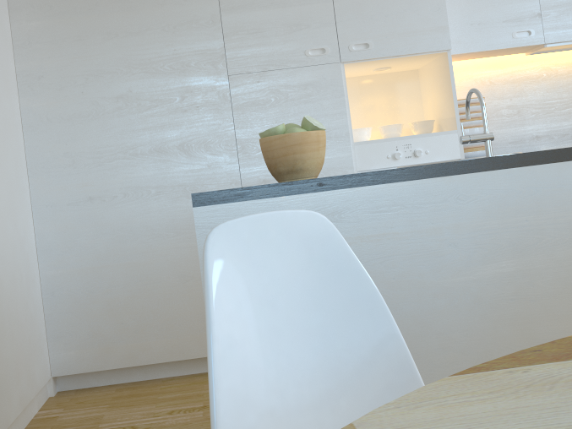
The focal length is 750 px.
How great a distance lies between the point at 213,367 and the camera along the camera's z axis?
1.10 meters

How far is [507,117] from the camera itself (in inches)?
184

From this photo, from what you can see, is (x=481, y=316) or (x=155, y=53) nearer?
(x=481, y=316)

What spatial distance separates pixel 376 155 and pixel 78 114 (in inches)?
62.3

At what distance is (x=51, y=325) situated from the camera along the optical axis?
12.6ft

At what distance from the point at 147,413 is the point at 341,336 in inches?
91.0

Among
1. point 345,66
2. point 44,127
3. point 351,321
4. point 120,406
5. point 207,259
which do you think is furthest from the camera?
point 345,66

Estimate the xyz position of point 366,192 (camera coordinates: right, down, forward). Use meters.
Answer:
(0.23, -0.06, 2.16)

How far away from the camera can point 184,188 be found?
12.8 ft

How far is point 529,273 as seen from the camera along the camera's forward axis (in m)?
2.21

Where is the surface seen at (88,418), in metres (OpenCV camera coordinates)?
(-0.90, 0.92, 3.38)

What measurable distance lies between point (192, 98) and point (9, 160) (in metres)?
0.98

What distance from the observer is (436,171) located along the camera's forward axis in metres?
2.18

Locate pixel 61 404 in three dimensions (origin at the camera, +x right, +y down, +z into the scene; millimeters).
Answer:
(-1106, 937, 3667)

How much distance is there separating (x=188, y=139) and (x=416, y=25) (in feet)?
4.44

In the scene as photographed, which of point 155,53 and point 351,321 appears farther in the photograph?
point 155,53

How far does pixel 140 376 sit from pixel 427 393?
3431 millimetres

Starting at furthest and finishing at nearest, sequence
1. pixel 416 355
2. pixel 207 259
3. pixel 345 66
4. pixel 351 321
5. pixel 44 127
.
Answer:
pixel 345 66, pixel 44 127, pixel 416 355, pixel 351 321, pixel 207 259

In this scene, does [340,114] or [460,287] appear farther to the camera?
[340,114]

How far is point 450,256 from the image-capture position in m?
2.19

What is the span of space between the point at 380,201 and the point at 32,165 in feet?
7.51

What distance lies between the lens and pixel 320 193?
7.04ft

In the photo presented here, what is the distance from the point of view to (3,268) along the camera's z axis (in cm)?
319
